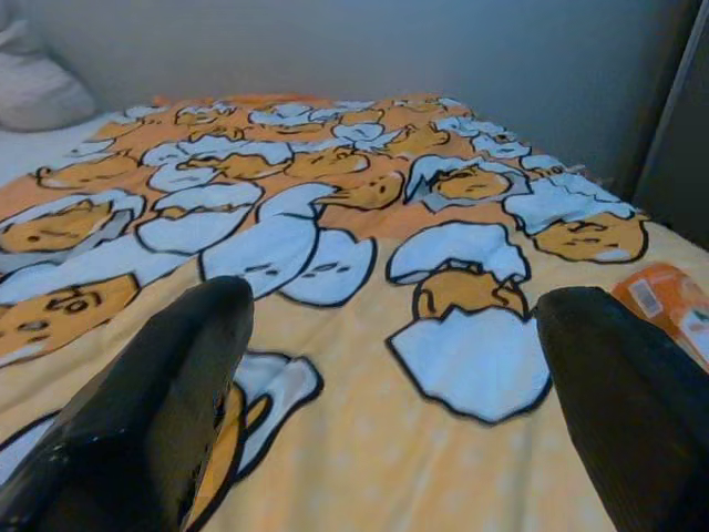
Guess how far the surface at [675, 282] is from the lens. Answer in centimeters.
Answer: 31.1 cm
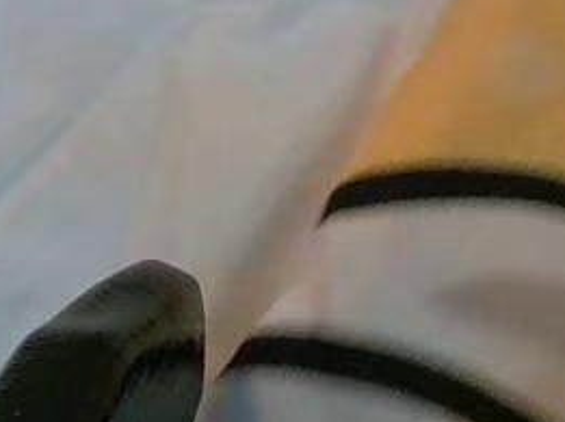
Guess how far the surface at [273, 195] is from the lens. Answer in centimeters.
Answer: 13.3 cm
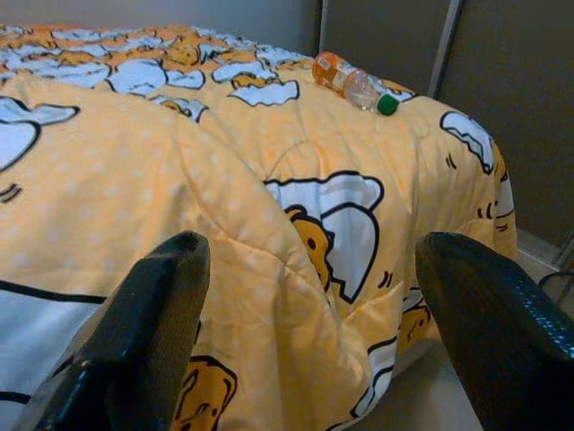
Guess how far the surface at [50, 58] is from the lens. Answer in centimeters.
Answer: 80.7 cm
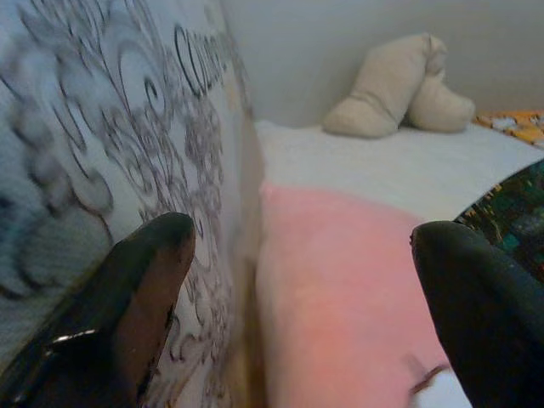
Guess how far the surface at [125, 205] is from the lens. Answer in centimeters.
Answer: 10.7 cm
